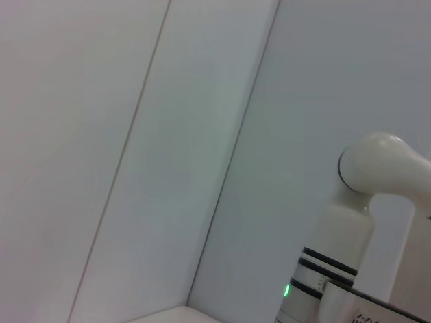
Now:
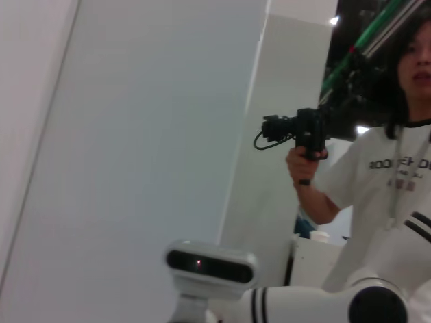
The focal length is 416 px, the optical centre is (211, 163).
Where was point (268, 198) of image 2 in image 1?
out of view
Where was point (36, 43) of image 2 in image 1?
[248, 30]
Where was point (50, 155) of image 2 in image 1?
[251, 129]
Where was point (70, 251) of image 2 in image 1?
[263, 213]
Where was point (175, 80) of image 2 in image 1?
[372, 58]
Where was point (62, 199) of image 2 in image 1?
[259, 168]
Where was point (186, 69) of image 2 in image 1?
[385, 47]
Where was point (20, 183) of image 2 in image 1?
[227, 151]
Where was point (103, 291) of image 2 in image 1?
[291, 252]
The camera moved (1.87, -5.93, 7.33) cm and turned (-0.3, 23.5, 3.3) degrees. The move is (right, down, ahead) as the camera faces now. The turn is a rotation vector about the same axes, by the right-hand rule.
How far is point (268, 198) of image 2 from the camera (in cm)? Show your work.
In image 1: out of view, so can't triangulate
Depth by eye ≈ 176.1 cm
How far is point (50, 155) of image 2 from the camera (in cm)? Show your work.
In image 1: (251, 129)
Lens distortion: small
Without the rotation = (251, 129) rotated by (0.3, -23.5, -3.3) degrees = (74, 128)
Shift in y = 128 - 155 = -27 px
Pixels from centre = 128 - 163 = -35 px
Depth = (focal length · move down - pixels from centre · move ahead) / shift = (416 · (-5.93) - (-35) · 7.33) / (-27) = (-2466.88 - (-256.55)) / (-27) = -2210.33 / (-27) = 81.9 cm
